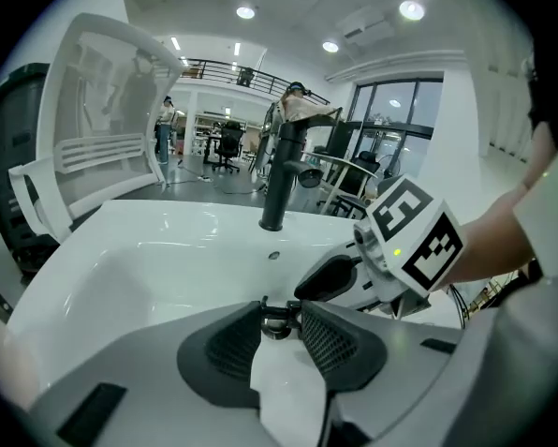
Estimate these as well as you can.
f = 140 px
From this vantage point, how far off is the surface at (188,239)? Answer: approximately 19.1 cm
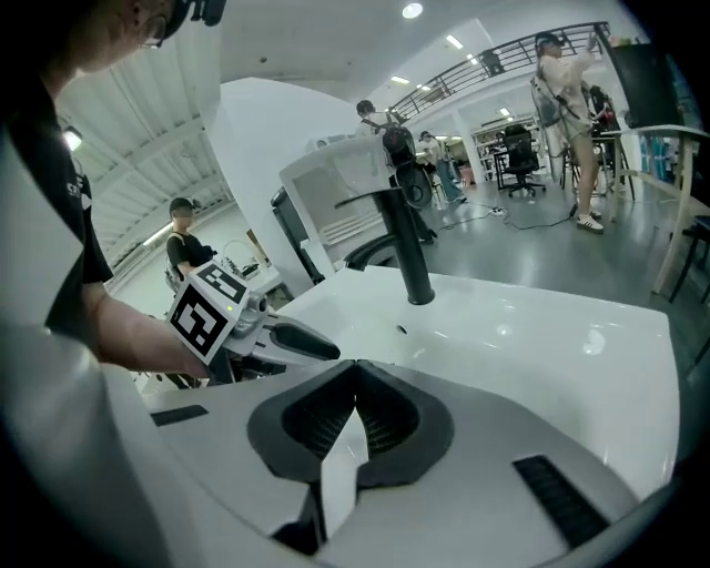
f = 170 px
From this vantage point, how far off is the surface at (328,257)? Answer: approximately 78.1 cm
